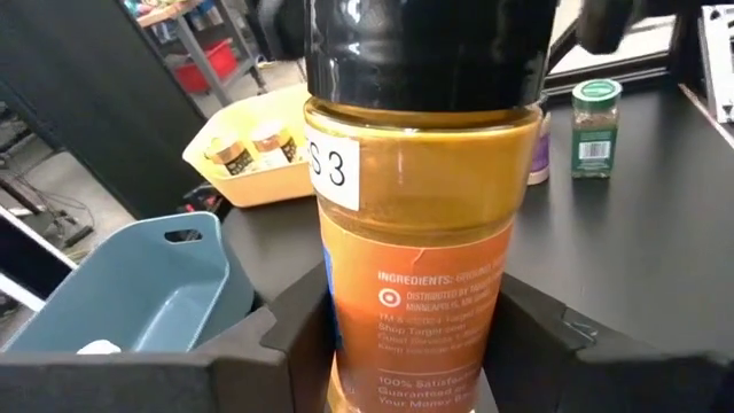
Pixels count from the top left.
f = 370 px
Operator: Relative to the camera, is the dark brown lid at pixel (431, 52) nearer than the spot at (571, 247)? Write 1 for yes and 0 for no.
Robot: 1
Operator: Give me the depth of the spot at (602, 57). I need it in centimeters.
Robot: Approximately 60.9 cm
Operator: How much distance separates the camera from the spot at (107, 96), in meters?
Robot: Approximately 1.486 m
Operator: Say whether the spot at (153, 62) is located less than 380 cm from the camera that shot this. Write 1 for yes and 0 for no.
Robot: 1
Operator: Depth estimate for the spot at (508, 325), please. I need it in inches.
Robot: Approximately 3.1 in
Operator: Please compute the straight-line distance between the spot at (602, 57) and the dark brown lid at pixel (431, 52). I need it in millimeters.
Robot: Approximately 709 mm
